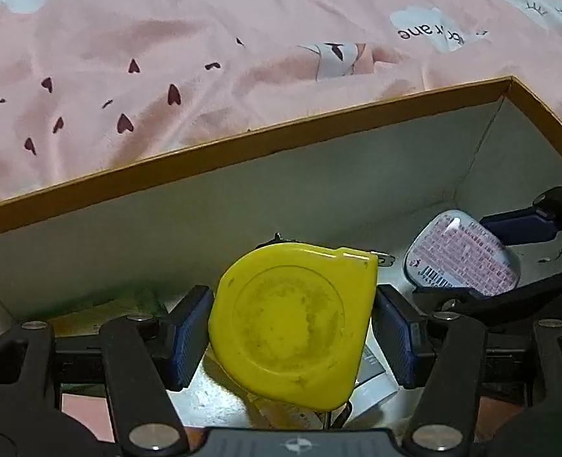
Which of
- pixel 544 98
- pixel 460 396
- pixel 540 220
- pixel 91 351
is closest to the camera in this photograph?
pixel 460 396

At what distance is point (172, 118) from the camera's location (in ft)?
0.94

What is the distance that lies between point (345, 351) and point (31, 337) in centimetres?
8.3

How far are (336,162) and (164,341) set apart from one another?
0.14m

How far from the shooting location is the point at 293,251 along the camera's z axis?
0.14 meters

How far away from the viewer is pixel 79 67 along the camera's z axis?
0.36 meters

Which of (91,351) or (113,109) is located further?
(113,109)

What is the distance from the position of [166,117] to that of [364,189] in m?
0.13

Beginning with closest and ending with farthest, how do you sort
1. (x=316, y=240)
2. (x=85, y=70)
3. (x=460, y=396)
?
1. (x=460, y=396)
2. (x=316, y=240)
3. (x=85, y=70)

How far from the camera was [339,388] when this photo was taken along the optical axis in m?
0.13

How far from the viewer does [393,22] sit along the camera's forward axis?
537 mm

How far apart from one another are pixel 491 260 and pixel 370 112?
0.10m

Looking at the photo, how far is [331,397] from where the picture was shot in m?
0.13

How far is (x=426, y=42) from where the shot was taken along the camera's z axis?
20.49 inches

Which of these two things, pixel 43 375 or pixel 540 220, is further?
pixel 540 220

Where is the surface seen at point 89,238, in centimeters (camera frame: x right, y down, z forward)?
(-8.2, 0.5, 19.7)

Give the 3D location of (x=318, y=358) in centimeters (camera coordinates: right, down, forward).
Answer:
(1.0, 3.7, 13.4)

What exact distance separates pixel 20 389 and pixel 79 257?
0.463 ft

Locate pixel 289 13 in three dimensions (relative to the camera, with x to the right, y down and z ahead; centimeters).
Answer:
(0.7, -21.9, 45.8)

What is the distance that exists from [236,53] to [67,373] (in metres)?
0.33

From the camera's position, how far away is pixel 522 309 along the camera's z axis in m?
0.16

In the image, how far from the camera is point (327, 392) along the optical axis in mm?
131

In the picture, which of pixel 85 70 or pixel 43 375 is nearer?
pixel 43 375
